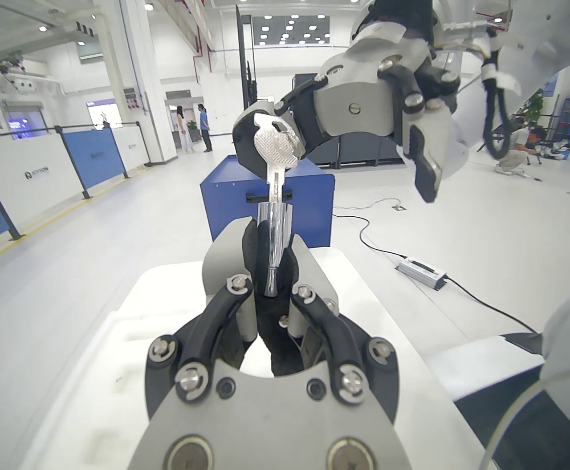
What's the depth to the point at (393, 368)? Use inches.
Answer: About 2.6 in.
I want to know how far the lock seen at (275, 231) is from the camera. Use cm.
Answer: About 11.9 cm.
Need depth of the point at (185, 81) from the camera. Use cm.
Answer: About 581.7 cm.
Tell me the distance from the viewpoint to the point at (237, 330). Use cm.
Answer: About 8.8 cm.
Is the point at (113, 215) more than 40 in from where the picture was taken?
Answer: Yes.
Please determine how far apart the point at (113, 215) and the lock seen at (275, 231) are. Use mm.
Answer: About 3423 mm.
